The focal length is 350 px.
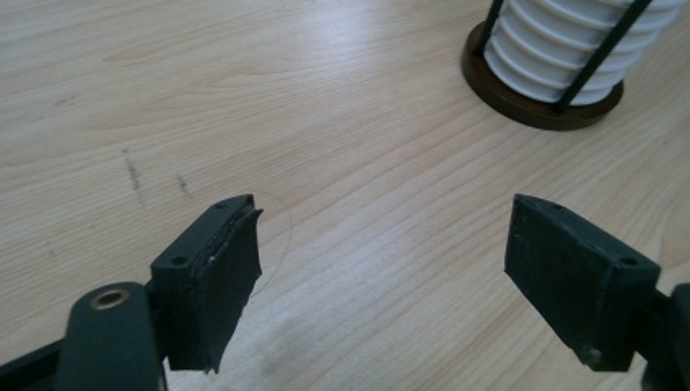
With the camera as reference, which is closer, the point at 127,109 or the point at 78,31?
the point at 127,109

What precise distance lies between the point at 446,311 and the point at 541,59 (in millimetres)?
151

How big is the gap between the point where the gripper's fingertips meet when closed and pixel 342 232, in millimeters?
65

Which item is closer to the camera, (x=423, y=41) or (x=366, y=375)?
(x=366, y=375)

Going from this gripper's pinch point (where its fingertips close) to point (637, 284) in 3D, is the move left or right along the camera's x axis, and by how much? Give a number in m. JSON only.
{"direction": "right", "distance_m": 0.044}

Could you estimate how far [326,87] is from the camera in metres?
0.23

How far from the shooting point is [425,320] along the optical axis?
15.7cm

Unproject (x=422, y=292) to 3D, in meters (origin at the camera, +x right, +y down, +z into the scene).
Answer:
(0.036, 0.045, 0.163)

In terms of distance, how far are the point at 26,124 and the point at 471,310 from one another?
0.26 metres

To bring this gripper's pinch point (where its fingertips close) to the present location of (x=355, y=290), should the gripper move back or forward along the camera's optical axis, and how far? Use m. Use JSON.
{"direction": "forward", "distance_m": 0.048}

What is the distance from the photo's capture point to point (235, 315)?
83mm

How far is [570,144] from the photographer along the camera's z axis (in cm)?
21.8

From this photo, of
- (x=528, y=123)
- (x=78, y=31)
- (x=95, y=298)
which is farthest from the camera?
(x=78, y=31)

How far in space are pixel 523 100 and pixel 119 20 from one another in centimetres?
28.2

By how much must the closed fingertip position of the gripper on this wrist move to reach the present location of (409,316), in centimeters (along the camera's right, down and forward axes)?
(1.9, 4.6, 4.4)

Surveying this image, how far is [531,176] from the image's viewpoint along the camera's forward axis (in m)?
0.20

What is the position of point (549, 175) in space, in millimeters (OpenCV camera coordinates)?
(118, -12, 204)

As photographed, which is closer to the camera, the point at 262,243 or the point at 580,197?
the point at 262,243

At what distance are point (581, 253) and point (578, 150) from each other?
0.579 ft

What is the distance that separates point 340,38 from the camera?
257 millimetres

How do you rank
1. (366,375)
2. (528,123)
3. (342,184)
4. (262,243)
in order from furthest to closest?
(528,123) → (342,184) → (262,243) → (366,375)

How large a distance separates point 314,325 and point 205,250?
94mm

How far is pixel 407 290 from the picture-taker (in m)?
0.16

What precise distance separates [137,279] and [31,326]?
0.04m

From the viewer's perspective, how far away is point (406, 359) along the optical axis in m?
0.15

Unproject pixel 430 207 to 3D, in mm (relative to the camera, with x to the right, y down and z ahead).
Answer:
(45, 6, 187)

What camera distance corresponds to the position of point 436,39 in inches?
10.40
